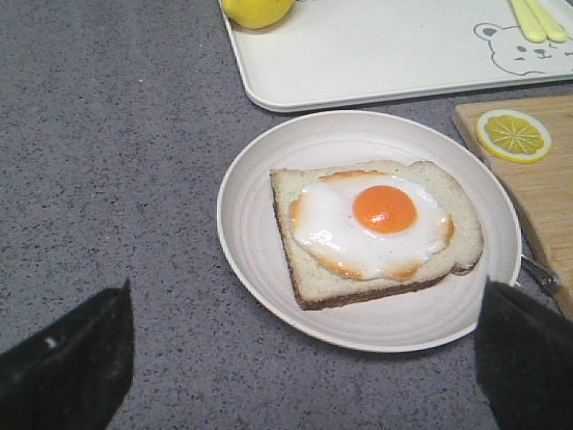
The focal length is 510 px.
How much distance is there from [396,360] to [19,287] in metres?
0.23

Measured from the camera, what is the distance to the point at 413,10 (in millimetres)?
547

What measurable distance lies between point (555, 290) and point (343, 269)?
138 mm

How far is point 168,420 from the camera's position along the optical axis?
0.27 metres

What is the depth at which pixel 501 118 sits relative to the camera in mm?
409

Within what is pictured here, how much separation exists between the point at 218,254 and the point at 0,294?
130mm

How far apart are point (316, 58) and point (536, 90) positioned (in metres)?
0.21

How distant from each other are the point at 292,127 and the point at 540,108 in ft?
0.73

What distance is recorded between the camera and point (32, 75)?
448mm

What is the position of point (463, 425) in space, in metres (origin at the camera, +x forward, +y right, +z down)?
(0.275, 0.095, 0.112)

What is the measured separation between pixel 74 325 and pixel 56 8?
1.726 ft

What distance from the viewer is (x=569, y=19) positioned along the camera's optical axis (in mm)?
541

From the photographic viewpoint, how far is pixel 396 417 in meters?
0.28

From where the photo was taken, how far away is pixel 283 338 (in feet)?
0.99

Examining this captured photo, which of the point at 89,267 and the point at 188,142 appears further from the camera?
the point at 188,142

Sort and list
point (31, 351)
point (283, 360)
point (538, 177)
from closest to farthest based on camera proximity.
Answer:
point (31, 351)
point (283, 360)
point (538, 177)

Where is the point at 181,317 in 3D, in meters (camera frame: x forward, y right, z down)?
(0.309, -0.063, 0.061)

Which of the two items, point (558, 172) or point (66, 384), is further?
point (558, 172)

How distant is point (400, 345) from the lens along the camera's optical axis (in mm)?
287

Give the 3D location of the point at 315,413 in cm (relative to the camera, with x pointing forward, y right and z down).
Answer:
(27.6, 1.5, 10.6)

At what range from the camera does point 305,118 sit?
0.39 meters

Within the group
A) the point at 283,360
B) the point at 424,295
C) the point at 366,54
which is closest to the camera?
the point at 283,360

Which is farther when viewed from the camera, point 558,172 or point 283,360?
point 558,172
